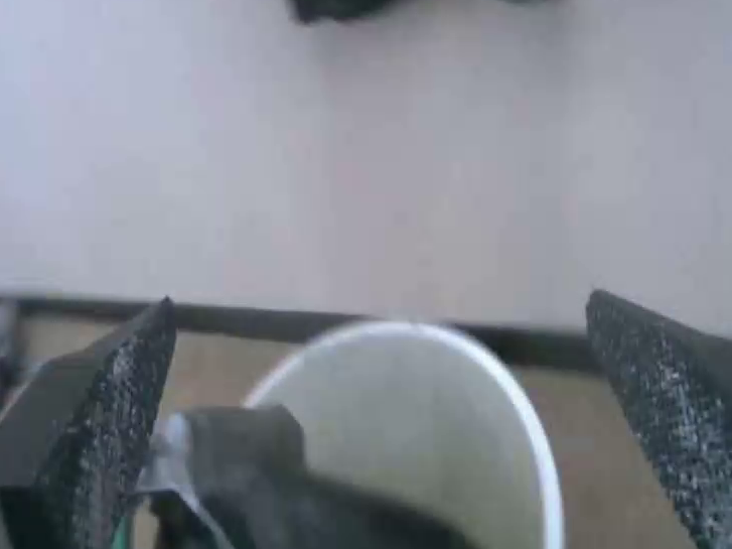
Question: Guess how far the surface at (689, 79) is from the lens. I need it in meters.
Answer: 0.444 m

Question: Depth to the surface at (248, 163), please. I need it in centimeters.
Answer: 67.0 cm

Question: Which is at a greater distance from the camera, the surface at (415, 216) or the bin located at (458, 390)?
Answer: the surface at (415, 216)

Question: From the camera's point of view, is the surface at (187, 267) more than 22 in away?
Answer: yes

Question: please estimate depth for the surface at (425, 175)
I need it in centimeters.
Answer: 58.8 cm

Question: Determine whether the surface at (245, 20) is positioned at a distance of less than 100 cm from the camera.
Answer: yes

